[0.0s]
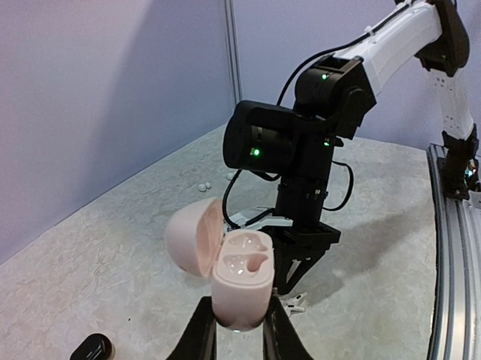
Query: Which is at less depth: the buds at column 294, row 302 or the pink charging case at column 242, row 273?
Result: The pink charging case
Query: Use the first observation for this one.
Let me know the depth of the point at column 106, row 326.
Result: 27.6 centimetres
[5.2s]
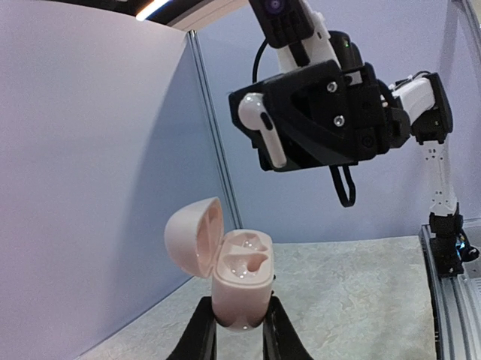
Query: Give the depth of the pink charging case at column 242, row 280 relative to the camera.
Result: 7.4 centimetres
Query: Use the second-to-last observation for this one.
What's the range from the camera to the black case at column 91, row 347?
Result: 22.7 centimetres
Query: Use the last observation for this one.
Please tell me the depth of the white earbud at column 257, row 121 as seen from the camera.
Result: 11.2 centimetres
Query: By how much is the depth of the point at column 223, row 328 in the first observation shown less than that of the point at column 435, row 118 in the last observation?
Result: 9.6 centimetres
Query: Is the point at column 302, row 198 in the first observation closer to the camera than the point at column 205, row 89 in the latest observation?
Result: Yes
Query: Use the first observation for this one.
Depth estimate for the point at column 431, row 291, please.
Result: 26.3 centimetres
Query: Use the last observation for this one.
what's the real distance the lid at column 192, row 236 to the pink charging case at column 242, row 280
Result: 2.1 centimetres
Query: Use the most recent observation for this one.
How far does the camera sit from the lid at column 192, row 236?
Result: 7.9 centimetres
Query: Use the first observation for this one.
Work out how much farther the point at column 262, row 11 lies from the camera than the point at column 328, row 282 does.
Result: 45.3 centimetres
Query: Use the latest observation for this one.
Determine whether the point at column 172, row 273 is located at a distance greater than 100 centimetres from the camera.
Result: No
